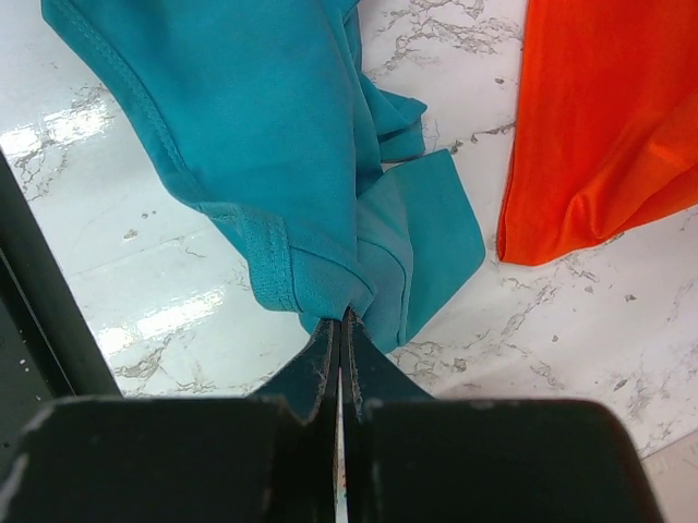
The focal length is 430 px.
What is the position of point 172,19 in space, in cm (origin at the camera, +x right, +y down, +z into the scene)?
(-8.3, -11.6, 20.0)

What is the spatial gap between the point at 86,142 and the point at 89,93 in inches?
1.13

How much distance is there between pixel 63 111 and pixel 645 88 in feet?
1.299

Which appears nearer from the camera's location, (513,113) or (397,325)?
(397,325)

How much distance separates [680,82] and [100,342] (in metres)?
0.439

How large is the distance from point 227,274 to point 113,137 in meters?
0.107

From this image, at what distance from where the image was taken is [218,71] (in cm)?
20.1

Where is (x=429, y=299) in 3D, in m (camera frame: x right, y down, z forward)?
(0.055, 0.025, 0.288)

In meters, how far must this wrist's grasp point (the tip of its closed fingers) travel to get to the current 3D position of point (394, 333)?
0.117

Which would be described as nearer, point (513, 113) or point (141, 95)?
point (141, 95)

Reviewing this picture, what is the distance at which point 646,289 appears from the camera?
0.350 meters

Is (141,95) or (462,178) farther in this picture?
(462,178)

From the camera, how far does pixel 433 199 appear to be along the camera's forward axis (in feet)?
0.938

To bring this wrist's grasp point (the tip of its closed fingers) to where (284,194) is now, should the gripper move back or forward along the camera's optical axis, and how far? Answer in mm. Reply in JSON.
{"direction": "forward", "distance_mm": 40}

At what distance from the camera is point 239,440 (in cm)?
3.3

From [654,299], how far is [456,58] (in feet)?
0.846

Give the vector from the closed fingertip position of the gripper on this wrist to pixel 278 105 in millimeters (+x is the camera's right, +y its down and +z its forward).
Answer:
(-30, -94, 50)

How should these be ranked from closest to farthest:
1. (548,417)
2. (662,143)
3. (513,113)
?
1. (548,417)
2. (662,143)
3. (513,113)

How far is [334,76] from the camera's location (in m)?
0.212

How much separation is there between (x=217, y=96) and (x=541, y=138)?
229 millimetres

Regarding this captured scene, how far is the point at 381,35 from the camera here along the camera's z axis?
0.279m

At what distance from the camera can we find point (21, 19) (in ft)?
0.788

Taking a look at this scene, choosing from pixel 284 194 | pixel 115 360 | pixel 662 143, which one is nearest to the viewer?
pixel 284 194

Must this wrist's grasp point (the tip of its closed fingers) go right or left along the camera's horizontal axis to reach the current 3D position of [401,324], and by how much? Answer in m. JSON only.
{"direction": "right", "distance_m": 0.035}

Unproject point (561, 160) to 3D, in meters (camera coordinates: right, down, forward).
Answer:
(0.158, -0.075, 0.313)

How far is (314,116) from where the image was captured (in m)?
0.201

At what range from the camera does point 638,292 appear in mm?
349
